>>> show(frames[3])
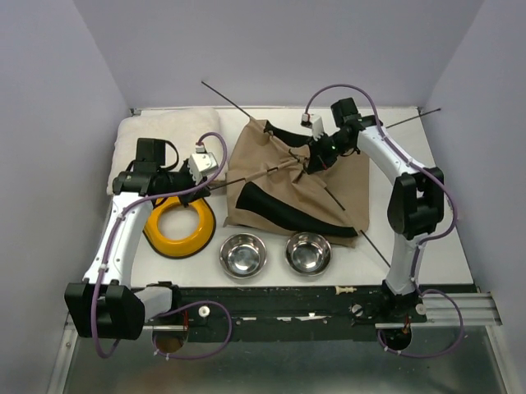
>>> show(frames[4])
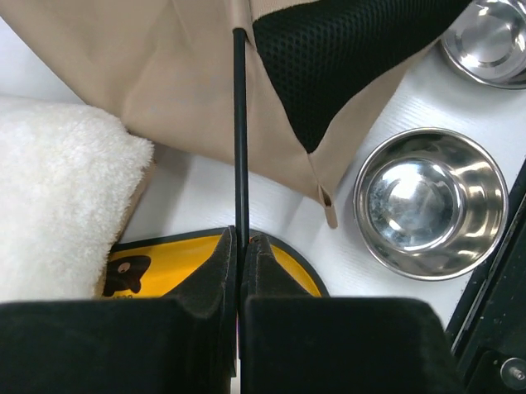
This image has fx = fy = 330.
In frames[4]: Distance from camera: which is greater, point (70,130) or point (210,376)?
point (70,130)
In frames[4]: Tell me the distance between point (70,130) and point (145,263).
5.4 inches
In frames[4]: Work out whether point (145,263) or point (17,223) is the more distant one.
point (145,263)
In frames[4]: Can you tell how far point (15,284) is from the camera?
8.8 inches
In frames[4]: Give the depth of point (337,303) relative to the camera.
1.3 inches
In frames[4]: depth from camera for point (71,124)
9.5 inches
